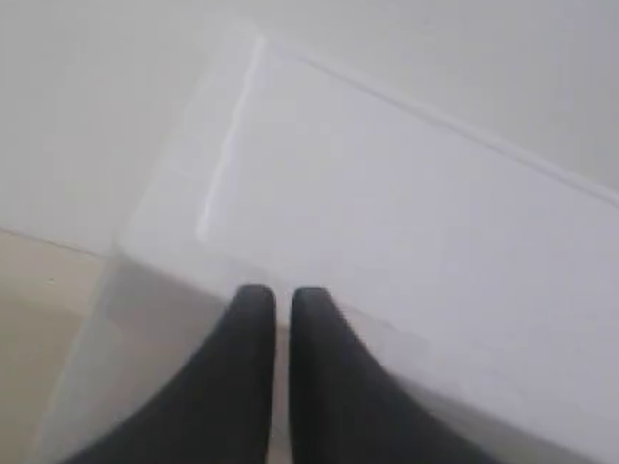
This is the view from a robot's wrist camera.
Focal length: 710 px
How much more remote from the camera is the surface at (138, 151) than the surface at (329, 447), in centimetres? 43 cm
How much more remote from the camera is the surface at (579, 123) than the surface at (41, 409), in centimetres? 7 cm
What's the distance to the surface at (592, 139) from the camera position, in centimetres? 51 cm
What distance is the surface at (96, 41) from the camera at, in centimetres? 45 cm
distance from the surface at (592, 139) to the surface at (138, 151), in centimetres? 32 cm
